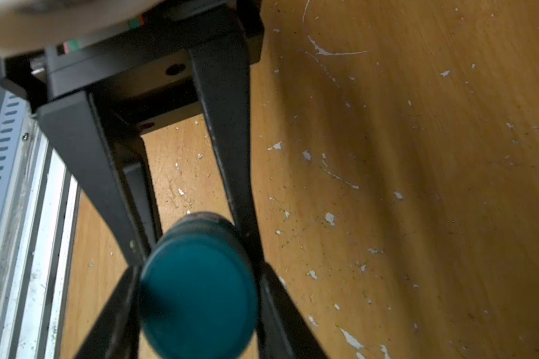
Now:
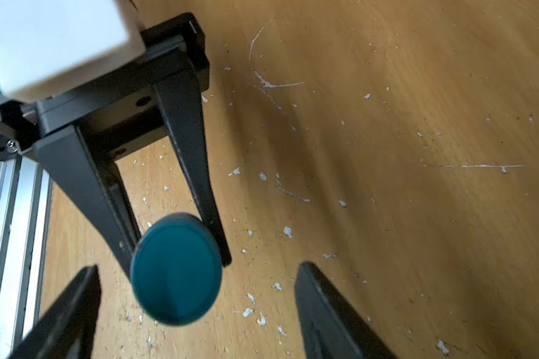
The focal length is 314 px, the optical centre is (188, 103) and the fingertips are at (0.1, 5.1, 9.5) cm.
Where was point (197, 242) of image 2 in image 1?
[225, 266]
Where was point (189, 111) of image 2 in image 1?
[232, 88]
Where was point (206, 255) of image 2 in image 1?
[237, 284]
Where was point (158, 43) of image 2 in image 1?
out of view
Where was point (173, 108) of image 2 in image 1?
[211, 82]
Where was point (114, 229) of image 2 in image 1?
[125, 225]
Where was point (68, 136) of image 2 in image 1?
[78, 104]
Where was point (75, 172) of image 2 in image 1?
[84, 149]
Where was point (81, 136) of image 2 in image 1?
[93, 105]
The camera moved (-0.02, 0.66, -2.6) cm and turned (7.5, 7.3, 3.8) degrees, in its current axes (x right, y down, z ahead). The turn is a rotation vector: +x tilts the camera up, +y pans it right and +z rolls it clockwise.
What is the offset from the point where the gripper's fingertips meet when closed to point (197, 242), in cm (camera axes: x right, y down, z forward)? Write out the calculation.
Same point in image 1: (225, 266)
Lens distortion: small
Without the rotation = (225, 266) rotated by (-7.5, -7.3, -3.8) degrees = (199, 319)
Parallax in y = 319 - 242 = 77 px
Pixels from centre = 319 - 103 = 216 px
Depth = (focal length · move down - pixels from centre · move ahead) / parallax = (314 · 0.66 - 216 · (-2.6)) / 77 = (207.24 - (-561.6)) / 77 = 768.84 / 77 = 10.0 cm
Right of the camera ≈ 0.3 cm
Down from the camera ≈ 4.1 cm
Offset = (right, down, depth) - fingertips = (0.3, 4.1, 10.0) - (0.1, 5.1, 9.5) = (0.2, -1.0, 0.5) cm
Between the fingers? maybe
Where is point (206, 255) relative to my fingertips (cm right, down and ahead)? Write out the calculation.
Same point in image 1: (237, 284)
Lens distortion: small
Without the rotation = (237, 284) rotated by (-7.5, -7.3, -3.8) degrees = (213, 338)
Parallax in y = 338 - 255 = 83 px
Pixels from centre = 338 - 103 = 235 px
Depth = (focal length · move down - pixels from centre · move ahead) / parallax = (314 · 0.66 - 235 · (-2.6)) / 83 = (207.24 - (-611)) / 83 = 818.24 / 83 = 9.9 cm
Right of the camera ≈ 0.6 cm
Down from the camera ≈ 4.5 cm
Offset = (right, down, depth) - fingertips = (0.6, 4.5, 9.9) - (0.1, 5.1, 9.5) = (0.5, -0.6, 0.4) cm
Between the fingers? maybe
